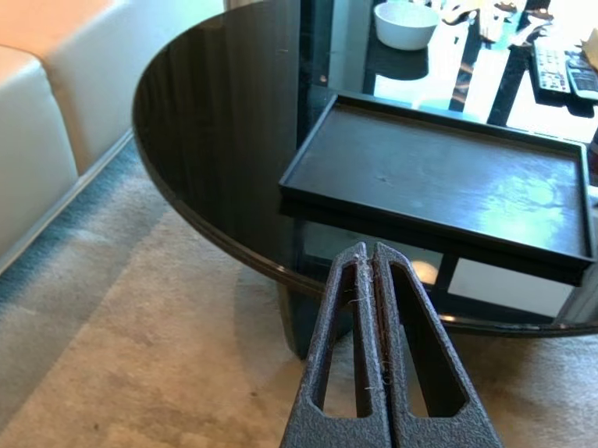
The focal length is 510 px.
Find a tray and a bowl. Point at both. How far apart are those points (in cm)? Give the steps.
Tray: at (452, 182), depth ~ 64.1 cm
Bowl: at (407, 33), depth ~ 90.2 cm
Offset in the image plane ~ 32.1 cm
Depth offset = 90.2 - 64.1 = 26.1 cm
Total distance = sqrt(offset in the image plane**2 + depth offset**2) = sqrt(32.1**2 + 26.1**2) = 41.4 cm
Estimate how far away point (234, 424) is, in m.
0.881
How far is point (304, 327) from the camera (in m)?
0.858
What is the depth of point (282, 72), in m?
0.828
